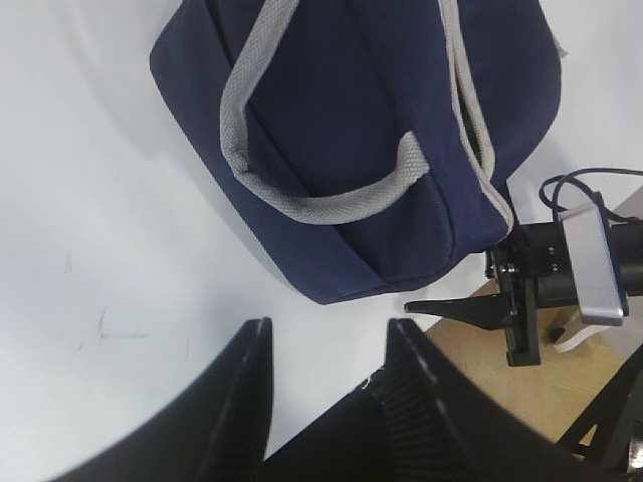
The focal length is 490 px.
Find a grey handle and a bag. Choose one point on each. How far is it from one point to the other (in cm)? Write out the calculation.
Grey handle: pixel (356, 205), depth: about 26.2 cm
Bag: pixel (360, 136), depth: about 25.9 cm
Difference in the image plane: about 3.6 cm
Depth difference = 26.2 - 25.9 = 0.3 cm
Total distance = sqrt(difference in the image plane^2 + depth difference^2) = sqrt(3.6^2 + 0.3^2) = 3.6 cm
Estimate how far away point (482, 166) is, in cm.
28.3
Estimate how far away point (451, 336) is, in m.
1.453
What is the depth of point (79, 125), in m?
0.371
